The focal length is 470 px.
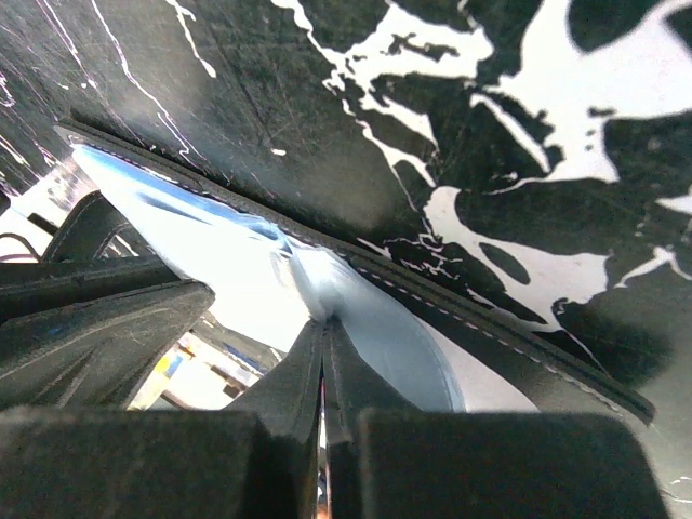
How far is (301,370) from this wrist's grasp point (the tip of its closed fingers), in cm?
5.2

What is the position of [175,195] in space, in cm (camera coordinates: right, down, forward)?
(-4.4, -1.6, 11.8)

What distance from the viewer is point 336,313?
0.12 m

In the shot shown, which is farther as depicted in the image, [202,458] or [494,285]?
[494,285]

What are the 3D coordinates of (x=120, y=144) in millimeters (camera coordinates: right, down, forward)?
(-60, -31, 123)

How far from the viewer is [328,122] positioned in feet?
0.23

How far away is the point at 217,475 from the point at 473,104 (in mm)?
44

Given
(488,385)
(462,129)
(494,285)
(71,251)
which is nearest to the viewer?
(462,129)

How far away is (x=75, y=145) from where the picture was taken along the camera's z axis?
0.424 feet

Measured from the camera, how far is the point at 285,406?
3.04 inches

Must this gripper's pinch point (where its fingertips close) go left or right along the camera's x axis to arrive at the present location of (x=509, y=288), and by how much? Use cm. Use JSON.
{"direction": "right", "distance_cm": 3.4}

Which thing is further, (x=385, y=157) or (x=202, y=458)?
(x=385, y=157)

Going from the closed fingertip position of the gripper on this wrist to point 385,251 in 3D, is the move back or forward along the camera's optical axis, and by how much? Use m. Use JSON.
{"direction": "back", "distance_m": 0.056}

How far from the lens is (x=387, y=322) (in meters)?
0.11

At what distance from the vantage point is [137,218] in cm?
14.7

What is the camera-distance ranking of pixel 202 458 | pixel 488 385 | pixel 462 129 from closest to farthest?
pixel 202 458, pixel 462 129, pixel 488 385

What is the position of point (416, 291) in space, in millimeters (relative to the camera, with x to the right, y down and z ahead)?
(14, 6, 93)

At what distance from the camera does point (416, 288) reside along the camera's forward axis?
93 millimetres

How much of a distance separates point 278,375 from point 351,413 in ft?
0.08

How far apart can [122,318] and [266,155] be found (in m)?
0.08

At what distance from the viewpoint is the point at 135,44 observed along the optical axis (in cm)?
8.1

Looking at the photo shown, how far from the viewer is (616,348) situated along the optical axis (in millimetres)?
76

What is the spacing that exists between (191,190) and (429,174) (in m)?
0.07

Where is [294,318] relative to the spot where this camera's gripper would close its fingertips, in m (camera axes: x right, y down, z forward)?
(-0.009, -0.002, 0.000)

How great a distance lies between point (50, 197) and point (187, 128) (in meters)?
0.24

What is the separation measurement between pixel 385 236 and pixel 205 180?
50mm

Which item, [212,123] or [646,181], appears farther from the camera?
[212,123]
